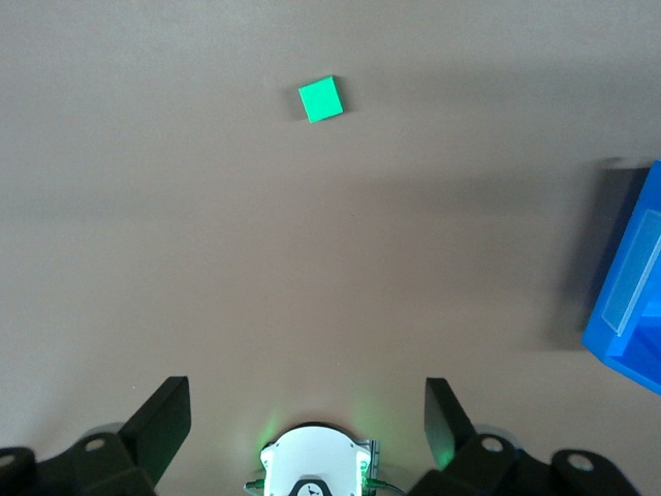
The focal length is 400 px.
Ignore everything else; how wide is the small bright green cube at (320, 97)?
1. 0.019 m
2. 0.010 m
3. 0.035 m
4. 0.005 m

3.

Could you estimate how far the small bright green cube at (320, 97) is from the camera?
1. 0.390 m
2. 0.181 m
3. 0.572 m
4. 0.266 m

1.

